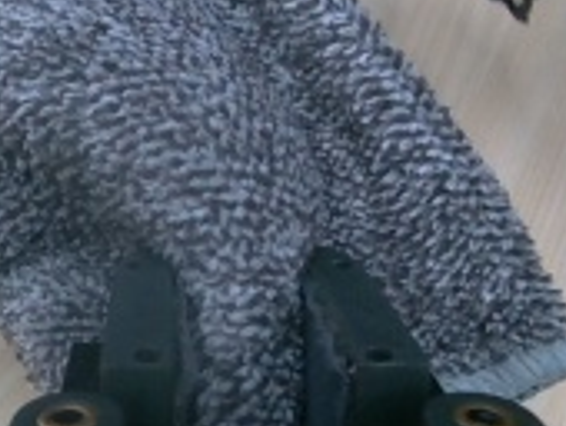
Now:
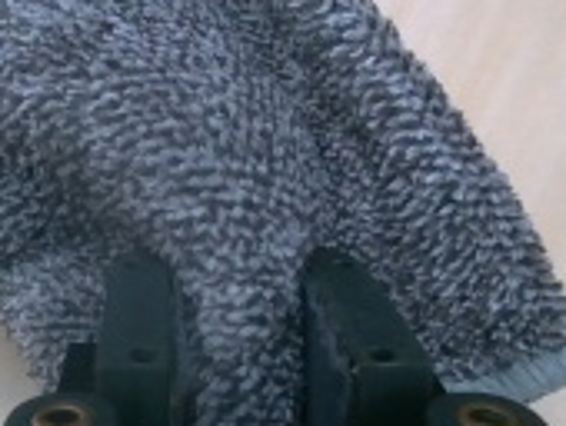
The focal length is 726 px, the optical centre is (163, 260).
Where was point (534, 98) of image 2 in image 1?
hidden
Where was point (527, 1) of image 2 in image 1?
hidden
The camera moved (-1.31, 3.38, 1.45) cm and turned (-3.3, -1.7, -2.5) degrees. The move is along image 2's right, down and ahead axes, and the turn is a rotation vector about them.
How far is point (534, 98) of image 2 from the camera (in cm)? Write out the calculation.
Same point in image 1: hidden, so can't triangulate
Depth by eye: about 19.9 cm
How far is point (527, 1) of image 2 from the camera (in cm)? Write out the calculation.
Same point in image 1: hidden, so can't triangulate
Depth by eye: about 21.4 cm
